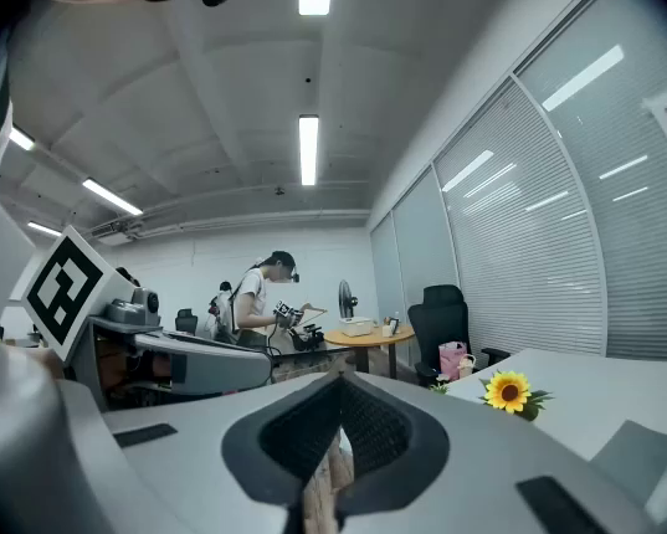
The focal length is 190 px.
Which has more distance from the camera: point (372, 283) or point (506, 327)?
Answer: Point (372, 283)
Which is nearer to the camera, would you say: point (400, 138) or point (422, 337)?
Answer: Point (422, 337)
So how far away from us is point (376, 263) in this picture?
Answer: 11.0 feet
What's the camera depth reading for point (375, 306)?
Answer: 10.9 feet
